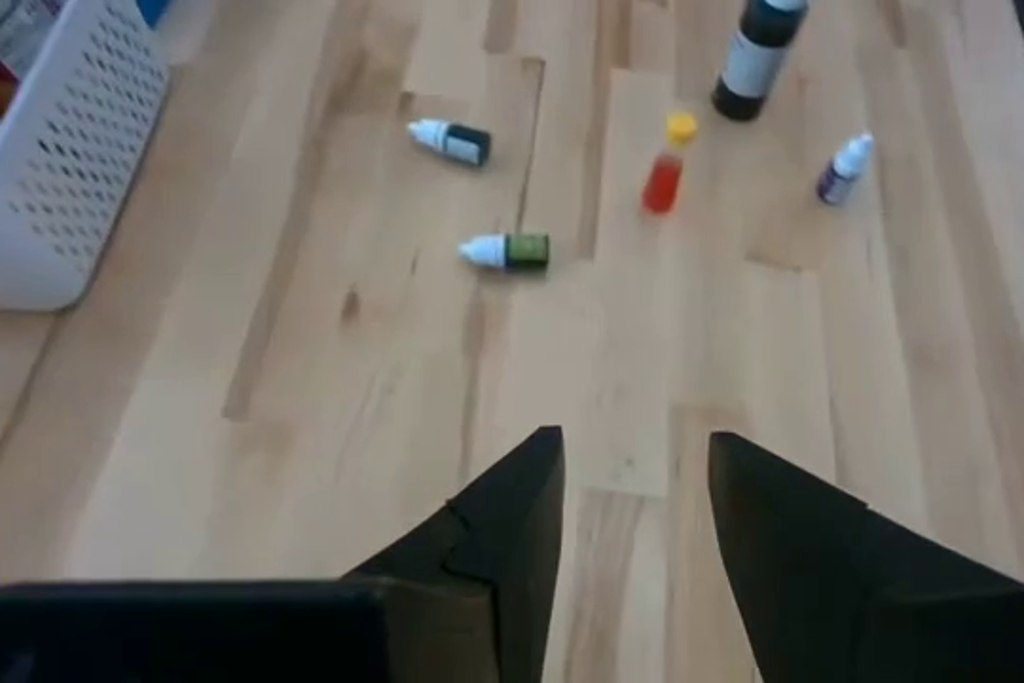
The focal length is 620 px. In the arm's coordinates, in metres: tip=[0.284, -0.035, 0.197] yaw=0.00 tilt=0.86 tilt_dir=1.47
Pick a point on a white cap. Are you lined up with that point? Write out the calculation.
White cap: pixel (852, 158)
Spot straight below the gripper: (557, 595)
Error right in the image ≈ 0.161 m
Error up in the image ≈ 0.230 m
Image right, in the arm's axes = (cos(yaw), sin(yaw)) = (cos(0.00), sin(0.00)) = (1.000, 0.000)
Image up, in the arm's axes = (-sin(yaw), cos(yaw)) = (0.000, 1.000)
Move = error right * image right + error up * image up = 0.161 * (1.000, 0.000) + 0.230 * (0.000, 1.000) = (0.161, 0.230) m
Goal = tip + move = (0.284, -0.035) + (0.161, 0.230) = (0.445, 0.195) m
Distance to move = sqrt(0.161^2 + 0.230^2) = 0.281 m
Lined up (within 0.02 m)? 0.281 >= 0.02, so no
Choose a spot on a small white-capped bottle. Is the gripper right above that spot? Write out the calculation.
Small white-capped bottle: pixel (456, 141)
Spot straight below the gripper: (557, 595)
Error right in the image ≈ -0.066 m
Error up in the image ≈ 0.240 m
Image right, in the arm's axes = (cos(yaw), sin(yaw)) = (cos(0.00), sin(0.00)) = (1.000, 0.000)
Image up, in the arm's axes = (-sin(yaw), cos(yaw)) = (0.000, 1.000)
Move = error right * image right + error up * image up = -0.066 * (1.000, 0.000) + 0.240 * (0.000, 1.000) = (-0.066, 0.240) m
Goal = tip + move = (0.284, -0.035) + (-0.066, 0.240) = (0.218, 0.205) m
Distance to move = sqrt((-0.066)^2 + 0.240^2) = 0.249 m
Lined up (within 0.02 m)? 0.249 >= 0.02, so no
